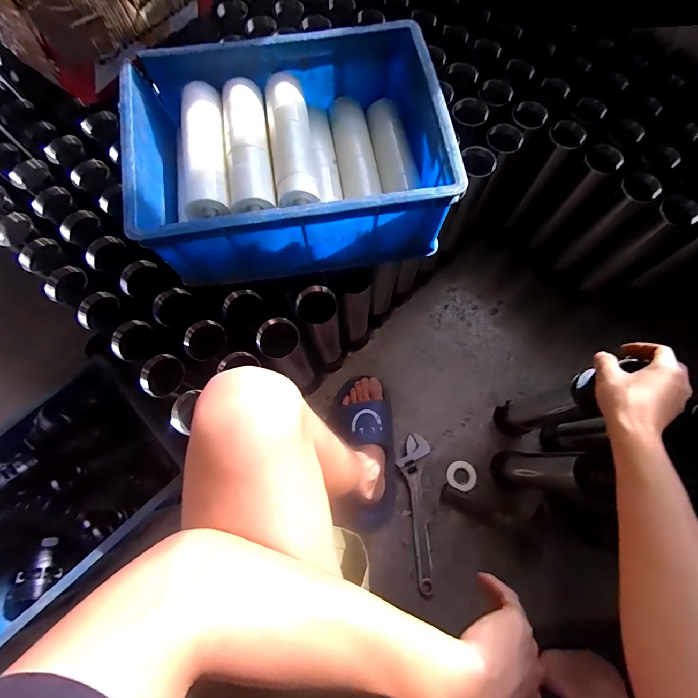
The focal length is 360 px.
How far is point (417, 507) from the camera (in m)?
0.700
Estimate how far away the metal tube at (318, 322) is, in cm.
67.2
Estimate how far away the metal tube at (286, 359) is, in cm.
65.6
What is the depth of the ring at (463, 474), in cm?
74.3
